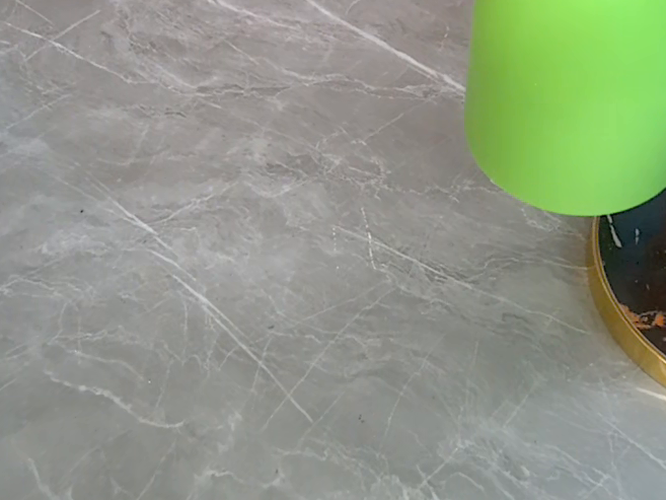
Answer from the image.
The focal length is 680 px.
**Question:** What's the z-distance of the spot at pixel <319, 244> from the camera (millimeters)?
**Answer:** 402 mm

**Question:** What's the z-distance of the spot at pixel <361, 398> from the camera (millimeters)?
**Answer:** 353 mm

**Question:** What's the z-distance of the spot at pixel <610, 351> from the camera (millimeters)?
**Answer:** 343 mm

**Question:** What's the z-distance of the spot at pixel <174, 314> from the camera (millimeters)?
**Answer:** 394 mm

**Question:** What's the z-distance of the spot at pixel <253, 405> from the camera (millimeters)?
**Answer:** 361 mm

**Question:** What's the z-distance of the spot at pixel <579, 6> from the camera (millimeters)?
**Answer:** 172 mm

